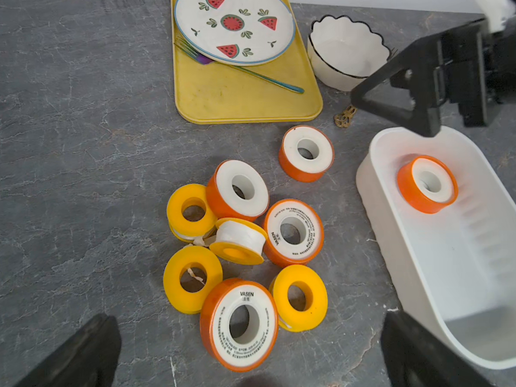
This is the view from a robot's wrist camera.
If the yellow spool at pixel <192, 257> rolls and bumps the orange spool at pixel <426, 182>, does the orange spool at pixel <426, 182> get pushed left or right as the camera sees it?
right
Which of the yellow spool at pixel <192, 257> or the orange spool at pixel <426, 182> would a right-to-left scan of the image pass over first?
the orange spool
